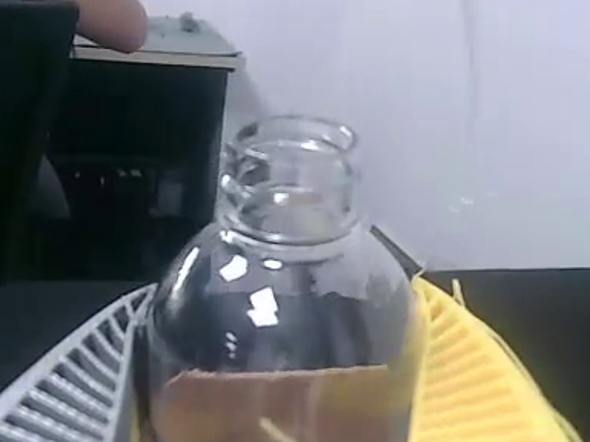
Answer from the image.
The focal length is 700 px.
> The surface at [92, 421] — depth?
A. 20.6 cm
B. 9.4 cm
B. 9.4 cm
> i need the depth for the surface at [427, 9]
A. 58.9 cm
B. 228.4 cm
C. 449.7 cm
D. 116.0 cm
D. 116.0 cm
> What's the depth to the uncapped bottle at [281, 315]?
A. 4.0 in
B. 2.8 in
A. 4.0 in
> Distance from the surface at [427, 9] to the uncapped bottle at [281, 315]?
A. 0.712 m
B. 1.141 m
B. 1.141 m
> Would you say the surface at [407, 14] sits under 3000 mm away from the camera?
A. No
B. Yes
B. Yes
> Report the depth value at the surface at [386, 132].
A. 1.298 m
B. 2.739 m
A. 1.298 m
